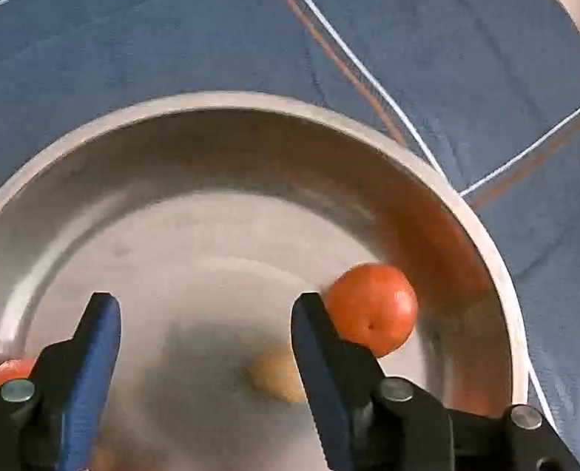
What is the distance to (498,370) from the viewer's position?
164 mm

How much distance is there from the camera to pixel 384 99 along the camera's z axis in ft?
0.710

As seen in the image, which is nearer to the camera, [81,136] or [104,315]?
[104,315]

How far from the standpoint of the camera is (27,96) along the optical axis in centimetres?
19.1

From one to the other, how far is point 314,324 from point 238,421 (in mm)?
92

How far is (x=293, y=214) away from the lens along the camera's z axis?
0.195 metres

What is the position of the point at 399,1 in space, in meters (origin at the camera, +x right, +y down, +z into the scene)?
(0.069, -0.133, 0.236)

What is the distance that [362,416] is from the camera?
0.256ft

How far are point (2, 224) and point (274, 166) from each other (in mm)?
114

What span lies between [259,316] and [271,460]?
0.061 m

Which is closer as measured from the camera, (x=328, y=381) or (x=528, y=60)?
(x=328, y=381)

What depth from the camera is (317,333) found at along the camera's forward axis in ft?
0.336

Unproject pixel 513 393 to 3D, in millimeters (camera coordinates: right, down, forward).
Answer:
(89, 62, 155)

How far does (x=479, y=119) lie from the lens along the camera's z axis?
0.221 metres

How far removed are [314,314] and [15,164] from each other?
0.158m

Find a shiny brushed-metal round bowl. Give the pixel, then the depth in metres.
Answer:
(205,154), 0.185 metres

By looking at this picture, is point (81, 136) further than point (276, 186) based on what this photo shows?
No

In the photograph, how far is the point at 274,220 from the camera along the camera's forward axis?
0.194 meters
